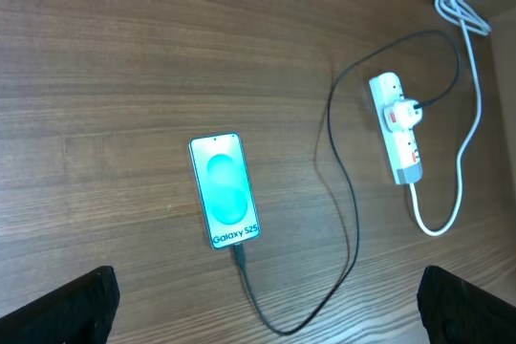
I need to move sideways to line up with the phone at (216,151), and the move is 73 mm left.
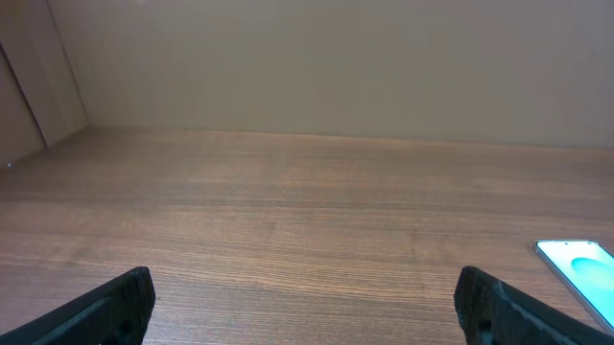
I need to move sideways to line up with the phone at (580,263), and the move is 292 mm right.
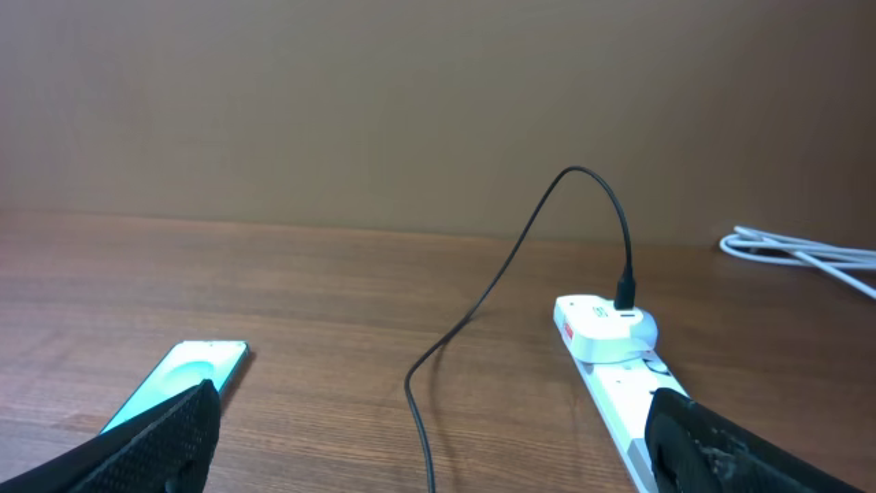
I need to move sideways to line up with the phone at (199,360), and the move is 203 mm left.
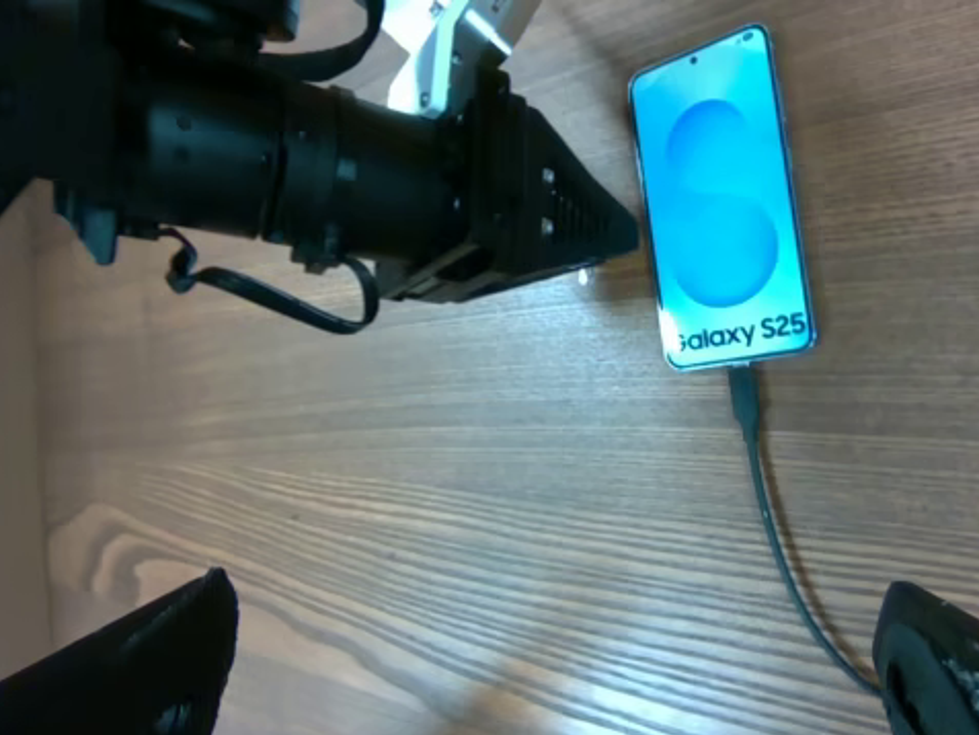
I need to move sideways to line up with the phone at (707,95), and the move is 68 mm right.
